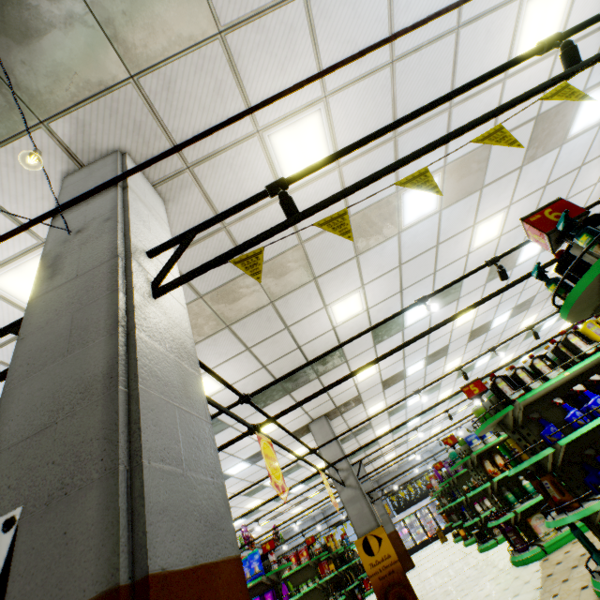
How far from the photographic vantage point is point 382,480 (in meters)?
25.0

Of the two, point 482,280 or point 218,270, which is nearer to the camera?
point 218,270

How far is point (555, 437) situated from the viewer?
392cm

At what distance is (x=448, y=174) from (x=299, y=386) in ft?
19.4

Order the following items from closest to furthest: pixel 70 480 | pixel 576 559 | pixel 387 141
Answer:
1. pixel 70 480
2. pixel 387 141
3. pixel 576 559

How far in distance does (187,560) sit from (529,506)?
8.51 m

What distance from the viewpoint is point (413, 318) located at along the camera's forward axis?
802 cm

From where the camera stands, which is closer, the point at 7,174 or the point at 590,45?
the point at 7,174

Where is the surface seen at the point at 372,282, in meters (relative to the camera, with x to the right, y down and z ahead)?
(1.51, -0.36, 6.21)

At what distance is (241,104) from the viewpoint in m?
3.17

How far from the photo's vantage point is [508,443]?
424 centimetres

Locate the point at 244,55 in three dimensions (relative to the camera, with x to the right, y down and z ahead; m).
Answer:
(-0.54, -2.37, 2.91)

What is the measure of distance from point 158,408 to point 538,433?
16.8ft

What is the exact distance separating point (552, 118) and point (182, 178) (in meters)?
6.12

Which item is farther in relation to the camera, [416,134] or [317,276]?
[317,276]

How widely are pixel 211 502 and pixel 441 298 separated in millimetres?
7803

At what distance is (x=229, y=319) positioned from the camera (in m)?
5.27

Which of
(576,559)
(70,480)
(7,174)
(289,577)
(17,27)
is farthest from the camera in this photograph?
(289,577)

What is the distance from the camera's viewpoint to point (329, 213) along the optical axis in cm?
458

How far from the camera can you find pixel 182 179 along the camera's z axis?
3438mm

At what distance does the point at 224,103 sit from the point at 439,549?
820 inches

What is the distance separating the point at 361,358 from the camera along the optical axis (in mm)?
8398

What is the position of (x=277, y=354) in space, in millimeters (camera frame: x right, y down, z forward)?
(-506, 1208, 6609)
